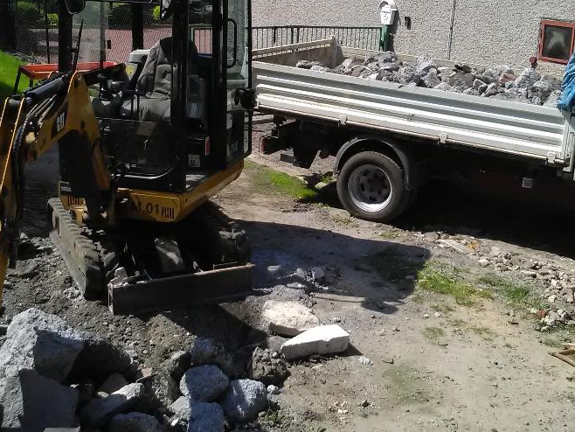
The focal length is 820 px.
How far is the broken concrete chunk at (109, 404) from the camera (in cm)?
459.8
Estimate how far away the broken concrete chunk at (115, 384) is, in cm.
493.2
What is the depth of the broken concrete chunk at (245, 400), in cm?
499.8
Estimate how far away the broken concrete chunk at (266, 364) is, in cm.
542.2
